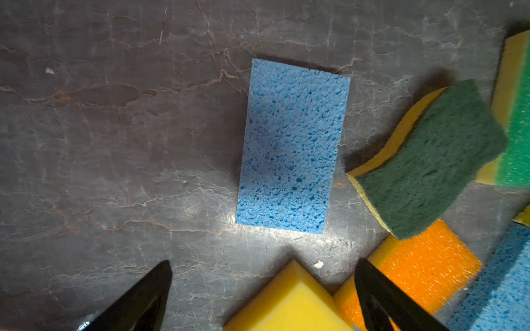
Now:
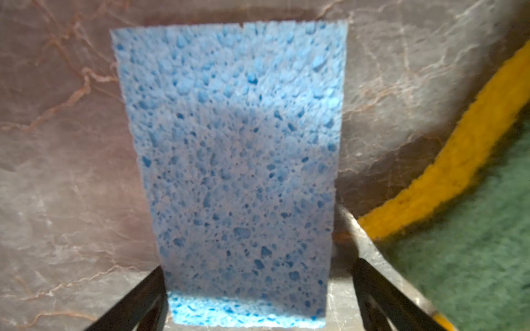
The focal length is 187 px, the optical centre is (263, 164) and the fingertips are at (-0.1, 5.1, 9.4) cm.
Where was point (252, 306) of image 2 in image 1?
[285, 215]
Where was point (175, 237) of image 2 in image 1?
[253, 164]
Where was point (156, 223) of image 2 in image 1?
[245, 154]
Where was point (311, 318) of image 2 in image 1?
[316, 226]
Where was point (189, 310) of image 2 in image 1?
[247, 213]
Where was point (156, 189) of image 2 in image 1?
[251, 135]
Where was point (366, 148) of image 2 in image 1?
[353, 135]
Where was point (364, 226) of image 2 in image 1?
[350, 174]
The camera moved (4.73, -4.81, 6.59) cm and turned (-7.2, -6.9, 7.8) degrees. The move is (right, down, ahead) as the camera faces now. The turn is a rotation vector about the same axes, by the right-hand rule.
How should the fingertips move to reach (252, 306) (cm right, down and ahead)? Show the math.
In image 1: (285, 215)
Lens distortion: small
With the camera's turn undone = (285, 215) rotated by (7.2, 6.9, -7.8) degrees = (313, 186)
Shift in y = 186 − 306 = -120 px
Pixels from centre = 186 − 164 = 22 px
Depth = (focal length × move down − pixels from centre × move ahead) / shift = (187 × (-4.81) − 22 × 6.59) / (-120) = (-899.47 − 144.98) / (-120) = -1044.45 / (-120) = 8.7 cm
Right of the camera ≈ -0.5 cm
Down from the camera ≈ 6.2 cm
Offset = (right, down, depth) − fingertips = (-0.5, 6.2, 8.7) − (-0.1, 5.1, 9.4) = (-0.4, 1.1, -0.7) cm
Between the fingers? yes
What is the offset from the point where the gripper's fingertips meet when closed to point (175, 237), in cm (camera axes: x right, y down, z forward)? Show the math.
In image 1: (253, 164)
Lens distortion: small
With the camera's turn undone = (253, 164) rotated by (7.2, 6.9, -7.8) degrees = (274, 140)
Shift in x = 274 − 175 = 99 px
Pixels from centre = 274 − 263 = 11 px
Depth = (focal length × move right − pixels from centre × move ahead) / shift = (187 × 4.73 − 11 × 6.59) / 99 = (884.51 − 72.49) / 99 = 812.02 / 99 = 8.2 cm
Right of the camera ≈ -3.8 cm
Down from the camera ≈ 3.0 cm
Offset = (right, down, depth) − fingertips = (-3.8, 3.0, 8.2) − (-0.1, 5.1, 9.4) = (-3.7, -2.1, -1.2) cm
Between the fingers? no
